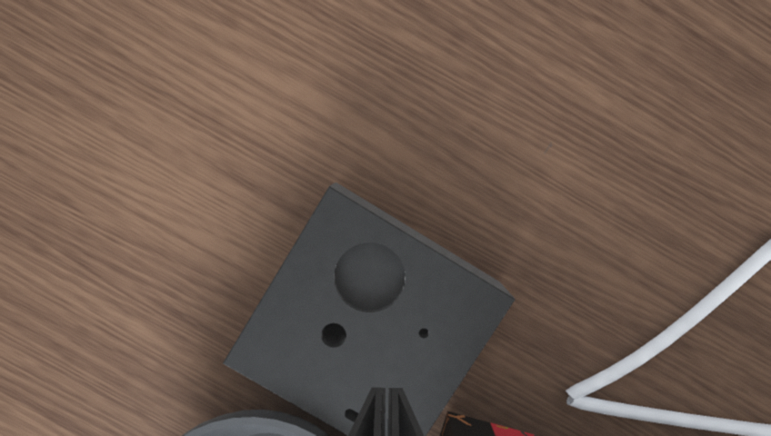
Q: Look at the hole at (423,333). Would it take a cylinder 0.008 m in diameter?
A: No.
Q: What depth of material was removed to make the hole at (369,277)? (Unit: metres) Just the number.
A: 0.003
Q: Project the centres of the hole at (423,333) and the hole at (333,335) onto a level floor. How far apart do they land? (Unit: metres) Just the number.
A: 0.035
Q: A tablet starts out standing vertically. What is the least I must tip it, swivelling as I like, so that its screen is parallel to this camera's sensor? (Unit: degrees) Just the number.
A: 84
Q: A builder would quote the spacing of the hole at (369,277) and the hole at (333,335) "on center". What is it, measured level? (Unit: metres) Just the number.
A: 0.027
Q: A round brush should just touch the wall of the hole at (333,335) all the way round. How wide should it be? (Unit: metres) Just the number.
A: 0.010
